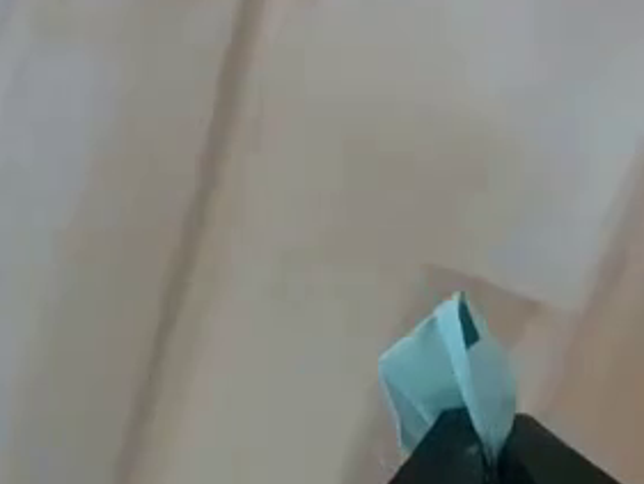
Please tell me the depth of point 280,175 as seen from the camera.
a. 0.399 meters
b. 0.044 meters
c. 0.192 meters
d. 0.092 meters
c
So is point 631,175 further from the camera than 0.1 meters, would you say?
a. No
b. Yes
b
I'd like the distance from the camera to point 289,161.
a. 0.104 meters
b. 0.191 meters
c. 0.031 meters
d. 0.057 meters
b
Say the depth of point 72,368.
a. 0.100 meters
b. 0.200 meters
b
